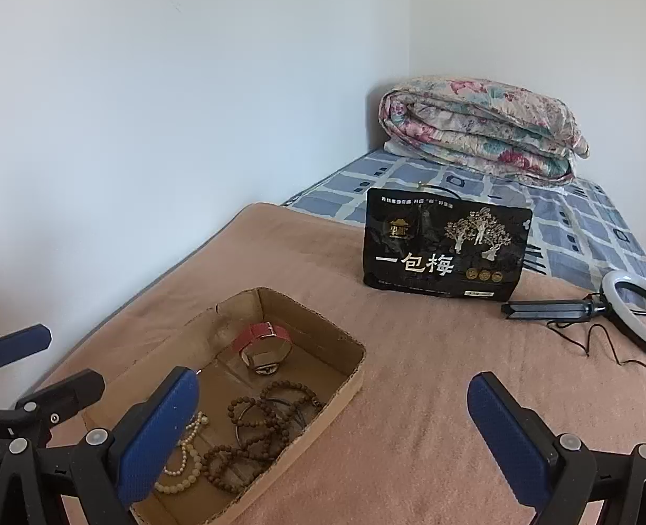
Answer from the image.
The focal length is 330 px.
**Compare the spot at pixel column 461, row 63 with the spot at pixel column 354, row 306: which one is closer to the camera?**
Should be the spot at pixel column 354, row 306.

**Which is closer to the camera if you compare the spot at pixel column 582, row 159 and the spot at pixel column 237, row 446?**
The spot at pixel column 237, row 446, I think.

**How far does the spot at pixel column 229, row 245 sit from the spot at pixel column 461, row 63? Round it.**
That's roughly 133 centimetres.

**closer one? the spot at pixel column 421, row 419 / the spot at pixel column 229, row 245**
Looks like the spot at pixel column 421, row 419.

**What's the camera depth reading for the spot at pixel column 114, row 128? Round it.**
Looks like 36 centimetres.

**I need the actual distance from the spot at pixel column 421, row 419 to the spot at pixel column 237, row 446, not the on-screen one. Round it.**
My estimate is 19 centimetres.

